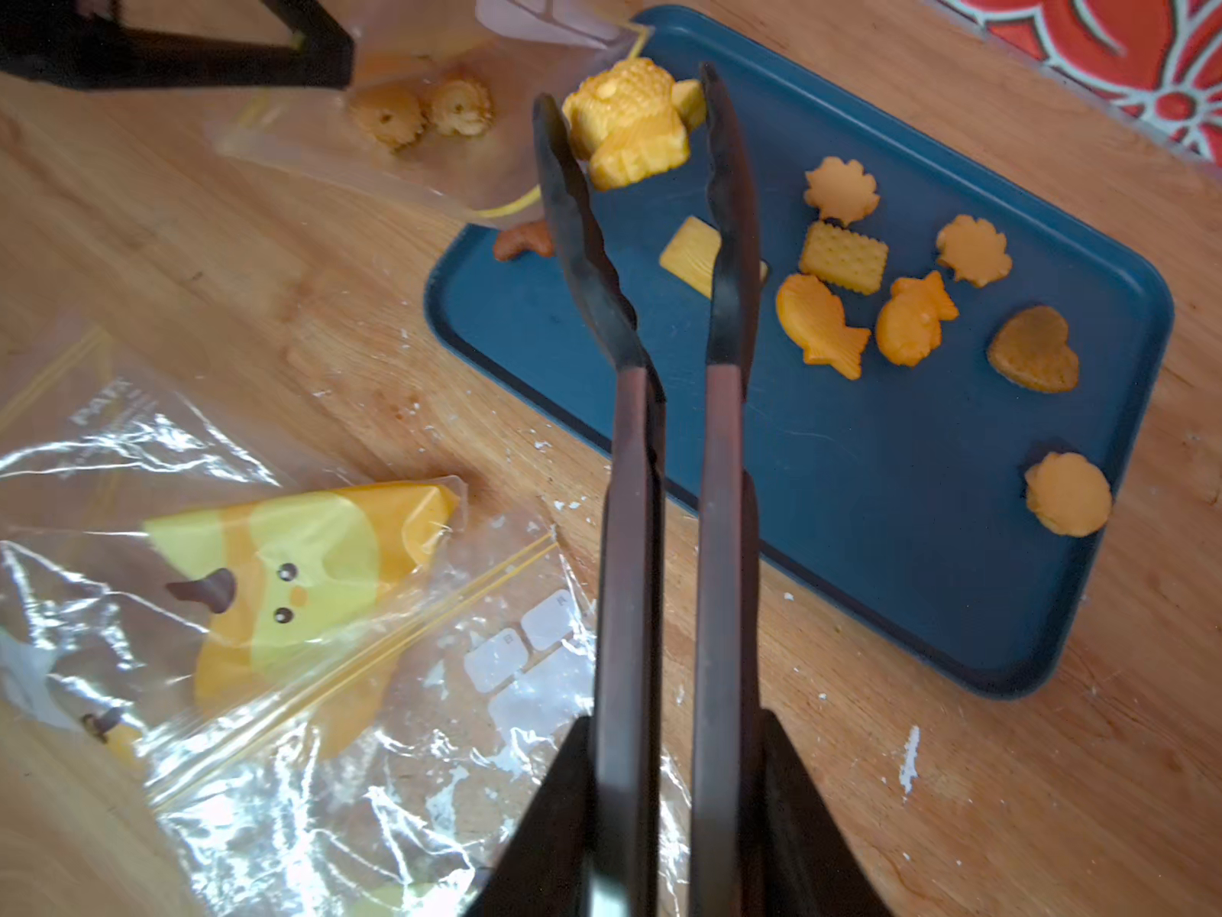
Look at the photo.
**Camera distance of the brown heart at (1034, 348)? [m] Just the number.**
0.292

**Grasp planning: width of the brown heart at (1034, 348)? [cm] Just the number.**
4.7

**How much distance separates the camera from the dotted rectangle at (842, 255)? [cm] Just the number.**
30.3

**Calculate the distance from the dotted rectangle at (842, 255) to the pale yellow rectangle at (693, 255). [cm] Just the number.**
8.9

